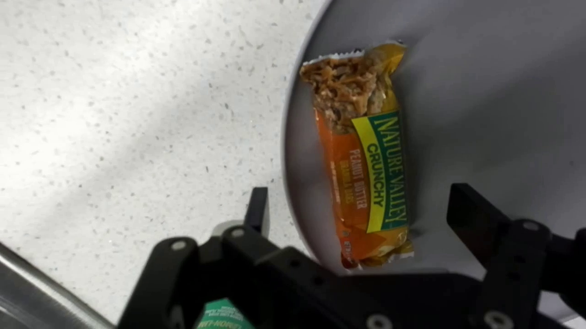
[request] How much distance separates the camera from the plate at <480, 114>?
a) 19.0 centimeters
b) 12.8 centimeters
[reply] a)
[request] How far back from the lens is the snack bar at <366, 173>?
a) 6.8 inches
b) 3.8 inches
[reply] a)
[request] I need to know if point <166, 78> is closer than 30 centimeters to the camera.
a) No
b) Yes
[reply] b)
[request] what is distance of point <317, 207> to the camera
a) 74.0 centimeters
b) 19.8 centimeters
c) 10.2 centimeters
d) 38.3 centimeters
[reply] b)
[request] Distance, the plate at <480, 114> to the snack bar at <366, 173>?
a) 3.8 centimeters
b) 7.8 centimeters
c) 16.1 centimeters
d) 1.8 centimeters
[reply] b)
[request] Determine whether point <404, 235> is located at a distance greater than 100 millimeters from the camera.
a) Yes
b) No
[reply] a)
